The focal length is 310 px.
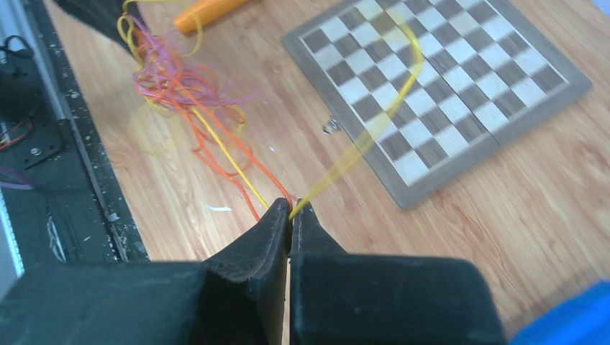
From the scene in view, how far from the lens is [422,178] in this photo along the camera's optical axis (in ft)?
1.212

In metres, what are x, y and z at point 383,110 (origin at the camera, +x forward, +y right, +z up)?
(0.395, 0.104, 0.077)

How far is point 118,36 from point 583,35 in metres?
0.568

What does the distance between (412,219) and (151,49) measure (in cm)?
33.8

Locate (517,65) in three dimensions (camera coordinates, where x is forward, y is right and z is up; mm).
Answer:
(392, 277, 135)

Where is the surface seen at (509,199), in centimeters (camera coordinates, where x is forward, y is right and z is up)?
(37.8, 25.6, -3.5)

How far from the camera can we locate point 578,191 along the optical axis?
1.221ft

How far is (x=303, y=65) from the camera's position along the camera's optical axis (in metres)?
0.422

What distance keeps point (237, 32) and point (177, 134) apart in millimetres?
181

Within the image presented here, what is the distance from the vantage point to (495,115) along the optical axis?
1.244 feet

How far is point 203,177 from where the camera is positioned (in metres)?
0.423

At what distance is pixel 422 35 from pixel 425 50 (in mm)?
24

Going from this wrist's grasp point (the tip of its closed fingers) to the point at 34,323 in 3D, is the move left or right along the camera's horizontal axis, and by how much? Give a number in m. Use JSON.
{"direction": "left", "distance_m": 0.020}

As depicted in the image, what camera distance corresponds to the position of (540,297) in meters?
0.350

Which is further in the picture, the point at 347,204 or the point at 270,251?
the point at 347,204

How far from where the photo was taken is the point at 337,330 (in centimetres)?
2.9

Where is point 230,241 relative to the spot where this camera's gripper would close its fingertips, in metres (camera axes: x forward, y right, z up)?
(0.250, -0.086, -0.073)

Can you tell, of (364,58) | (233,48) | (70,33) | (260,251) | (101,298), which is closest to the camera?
(101,298)

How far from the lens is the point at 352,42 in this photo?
0.423m

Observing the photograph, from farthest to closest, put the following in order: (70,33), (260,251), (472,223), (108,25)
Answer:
(70,33), (472,223), (108,25), (260,251)

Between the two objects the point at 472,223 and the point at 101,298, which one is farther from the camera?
the point at 472,223

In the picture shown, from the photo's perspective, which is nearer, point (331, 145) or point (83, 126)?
point (331, 145)

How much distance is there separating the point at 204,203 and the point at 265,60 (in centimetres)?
22.4

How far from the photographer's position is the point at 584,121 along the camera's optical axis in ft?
1.283

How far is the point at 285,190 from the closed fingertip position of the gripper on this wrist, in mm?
256

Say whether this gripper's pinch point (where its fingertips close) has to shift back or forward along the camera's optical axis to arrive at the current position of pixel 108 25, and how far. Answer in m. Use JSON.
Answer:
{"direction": "forward", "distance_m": 0.113}

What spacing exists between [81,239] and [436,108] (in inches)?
19.74
